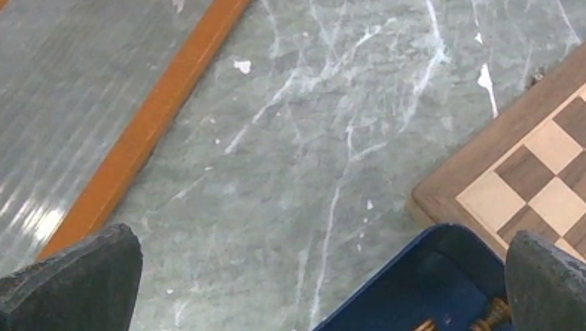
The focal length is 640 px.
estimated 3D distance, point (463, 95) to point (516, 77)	4.7cm.
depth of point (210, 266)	40.5cm.
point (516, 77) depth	47.0cm.
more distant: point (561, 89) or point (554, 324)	Point (561, 89).
